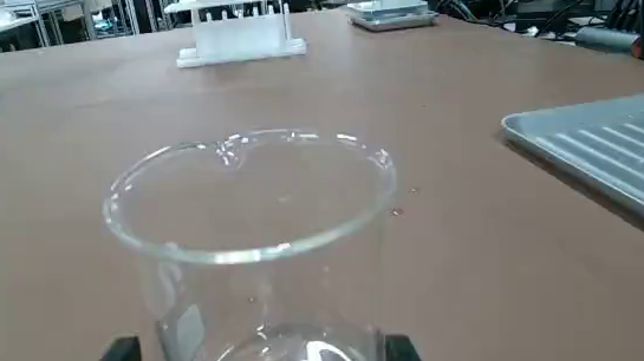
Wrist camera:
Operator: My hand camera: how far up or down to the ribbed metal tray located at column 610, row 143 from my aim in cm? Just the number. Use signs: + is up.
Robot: 6.1
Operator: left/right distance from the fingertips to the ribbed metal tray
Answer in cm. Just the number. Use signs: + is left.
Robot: -24.5
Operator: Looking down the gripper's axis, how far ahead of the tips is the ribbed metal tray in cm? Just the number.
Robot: 19.3
